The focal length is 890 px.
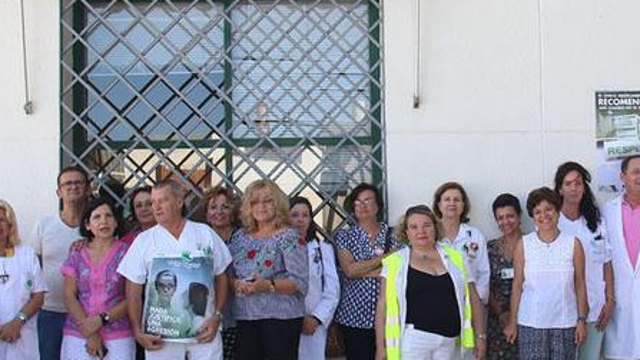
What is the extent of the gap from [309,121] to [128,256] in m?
1.66

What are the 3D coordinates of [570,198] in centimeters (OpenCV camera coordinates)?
(165, 12, 575)

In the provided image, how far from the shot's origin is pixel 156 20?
6452mm

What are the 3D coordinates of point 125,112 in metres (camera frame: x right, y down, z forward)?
(-1.34, -0.46, 6.32)

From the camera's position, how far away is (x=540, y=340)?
535 centimetres

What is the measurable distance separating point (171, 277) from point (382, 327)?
1269 mm

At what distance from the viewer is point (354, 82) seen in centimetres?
630

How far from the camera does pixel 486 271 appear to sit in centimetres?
560

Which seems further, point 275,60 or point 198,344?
point 275,60

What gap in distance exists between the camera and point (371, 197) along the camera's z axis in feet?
18.6

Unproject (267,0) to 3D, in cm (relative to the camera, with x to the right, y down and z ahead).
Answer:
(-37, -127, 642)

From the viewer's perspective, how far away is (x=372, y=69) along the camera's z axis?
20.5 feet

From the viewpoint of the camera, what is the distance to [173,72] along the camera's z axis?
639 cm

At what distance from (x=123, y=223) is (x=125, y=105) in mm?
915

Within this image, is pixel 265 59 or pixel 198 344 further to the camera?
pixel 265 59

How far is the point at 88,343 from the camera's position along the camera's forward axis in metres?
5.27

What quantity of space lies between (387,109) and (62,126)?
7.18 feet

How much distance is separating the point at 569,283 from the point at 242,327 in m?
2.03

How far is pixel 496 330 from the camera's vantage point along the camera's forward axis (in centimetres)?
572

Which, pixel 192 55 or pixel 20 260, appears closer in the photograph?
pixel 20 260

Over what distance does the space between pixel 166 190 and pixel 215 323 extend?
837 millimetres
